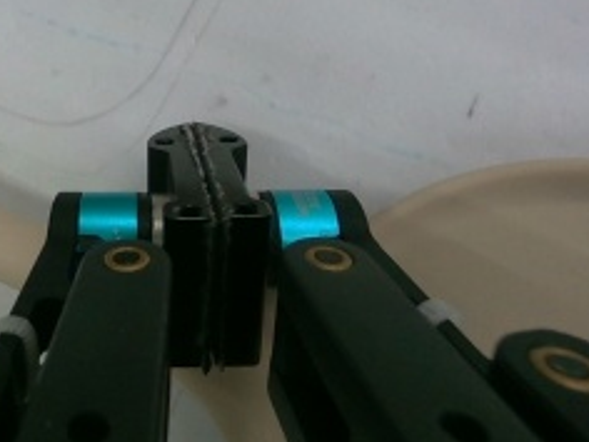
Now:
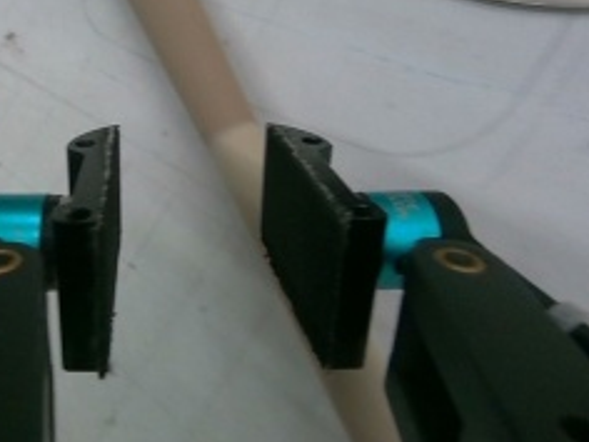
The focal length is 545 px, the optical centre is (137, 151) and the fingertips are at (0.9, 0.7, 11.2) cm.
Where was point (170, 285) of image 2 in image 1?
out of view
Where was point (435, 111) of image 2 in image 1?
[94, 76]
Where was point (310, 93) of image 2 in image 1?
out of view
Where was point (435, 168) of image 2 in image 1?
[91, 135]
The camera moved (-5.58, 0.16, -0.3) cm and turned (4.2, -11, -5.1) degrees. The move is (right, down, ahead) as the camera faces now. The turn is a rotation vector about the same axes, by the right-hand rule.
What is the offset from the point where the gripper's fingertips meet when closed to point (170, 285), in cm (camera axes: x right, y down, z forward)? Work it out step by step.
Same point in image 1: out of view, so can't triangulate
Depth by eye ≈ 14.6 cm
Right of the camera = (x - centre x) * depth / focal length = (170 - 137) * 14.6 / 545 = 0.9 cm
Down from the camera = (y - centre y) * depth / focal length = (285 - 151) * 14.6 / 545 = 3.6 cm
From the fingertips = (right, down, depth) - fingertips = (0.9, 3.6, 14.6) - (0.9, 0.7, 11.2) = (0.0, 2.9, 3.4) cm
Between the fingers? no
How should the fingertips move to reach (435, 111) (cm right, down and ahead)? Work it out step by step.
Same point in image 1: (94, 76)
Lens distortion: small
With the camera's turn undone = (94, 76) rotated by (-4.2, 11, 5.1) degrees = (204, 117)
Disparity in x = 204 - 435 = -231 px
Pixels from centre = 204 - 137 = 67 px
Depth = (focal length * move right - pixels from centre * move ahead) / disparity = (545 * (-5.58) - 67 * (-0.3)) / (-231) = (-3041.1 - (-20.1)) / (-231) = -3021 / (-231) = 13.1 cm
Right of the camera = (x - centre x) * depth / focal length = (435 - 137) * 13.1 / 545 = 7.2 cm
Down from the camera = (y - centre y) * depth / focal length = (111 - 151) * 13.1 / 545 = -1.0 cm
From the fingertips = (right, down, depth) - fingertips = (7.2, -1.0, 13.1) - (0.9, 0.7, 11.2) = (6.3, -1.7, 1.9) cm
Between the fingers? no
